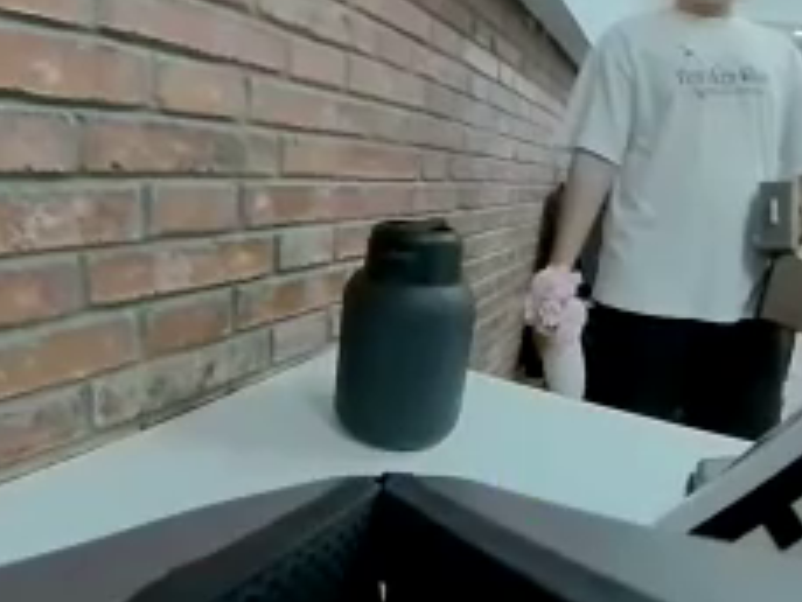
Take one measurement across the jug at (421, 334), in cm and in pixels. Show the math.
Real size ~ 12.9 cm
Endpoints: (339, 327), (472, 339)
Apparent size = sqrt((472 - 339)**2 + (339 - 327)**2) = 134 px
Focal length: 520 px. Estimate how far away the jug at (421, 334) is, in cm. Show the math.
Depth = focal length * real size / apparent size = 520 * 12.9 / 134 = 50.1 cm
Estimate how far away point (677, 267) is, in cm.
91.0
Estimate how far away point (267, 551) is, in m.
0.08
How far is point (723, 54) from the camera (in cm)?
89.0
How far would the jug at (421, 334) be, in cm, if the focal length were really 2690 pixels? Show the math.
Depth = focal length * real size / apparent size = 2690 * 12.9 / 134 = 259.0 cm
